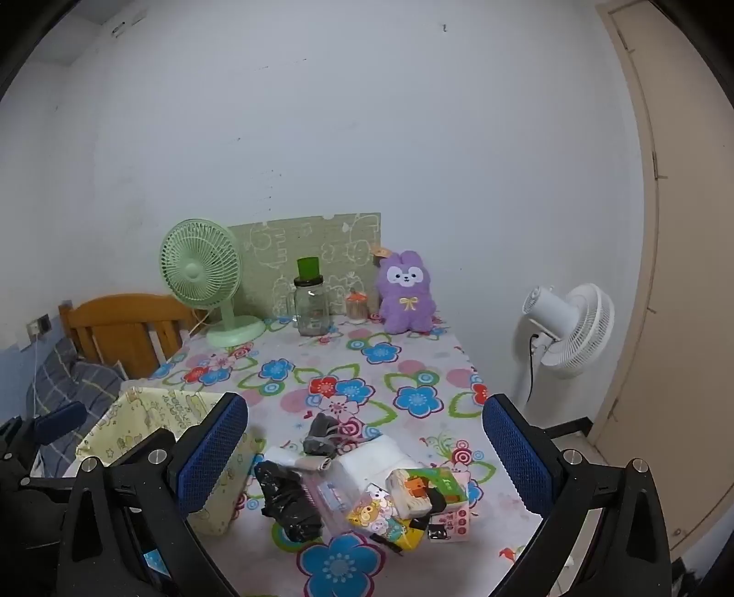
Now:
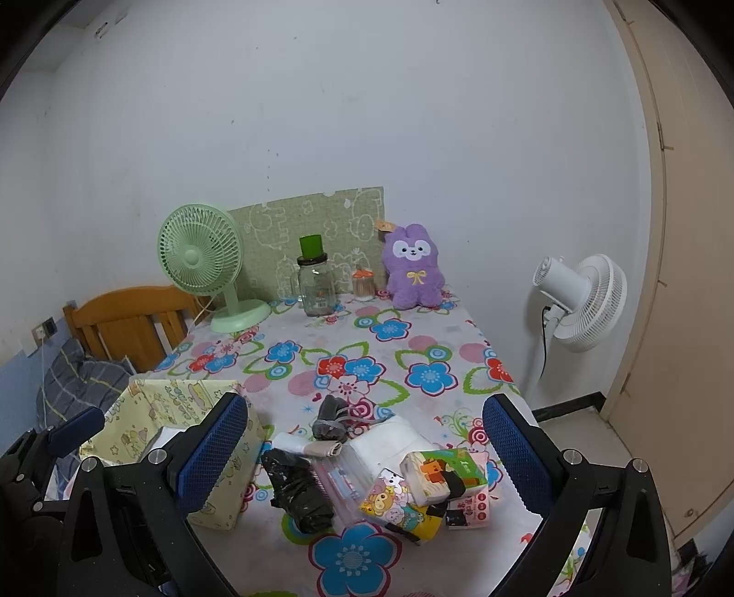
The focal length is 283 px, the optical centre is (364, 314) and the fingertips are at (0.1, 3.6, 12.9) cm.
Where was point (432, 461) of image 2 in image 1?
[416, 478]
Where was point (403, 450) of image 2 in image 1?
[389, 467]
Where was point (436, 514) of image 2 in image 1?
[418, 527]
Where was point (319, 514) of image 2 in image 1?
[307, 523]
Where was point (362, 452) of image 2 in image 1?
[350, 467]
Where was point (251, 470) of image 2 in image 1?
[243, 480]
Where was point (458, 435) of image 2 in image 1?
[442, 455]
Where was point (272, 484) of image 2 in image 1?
[264, 494]
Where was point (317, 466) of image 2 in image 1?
[307, 480]
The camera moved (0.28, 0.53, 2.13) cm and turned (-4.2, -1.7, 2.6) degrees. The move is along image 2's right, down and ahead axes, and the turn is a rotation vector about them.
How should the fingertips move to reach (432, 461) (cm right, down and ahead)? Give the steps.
In image 1: (416, 478)
Lens distortion: too large to triangulate
Estimated depth ≈ 23.2 cm
Right of the camera ≈ 6.3 cm
Down from the camera ≈ 13.6 cm
From the fingertips = (right, down, depth) − fingertips = (6.3, 13.6, 23.2) − (0.1, 3.6, 12.9) = (6.2, 10.0, 10.3) cm
Would the fingertips close on that exact spot? no
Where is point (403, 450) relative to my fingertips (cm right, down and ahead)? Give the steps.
In image 1: (389, 467)
Lens distortion: too large to triangulate
Estimated depth ≈ 27.6 cm
Right of the camera ≈ 4.1 cm
Down from the camera ≈ 14.5 cm
From the fingertips = (right, down, depth) − fingertips = (4.1, 14.5, 27.6) − (0.1, 3.6, 12.9) = (4.0, 10.9, 14.7) cm
Would the fingertips close on that exact spot? no
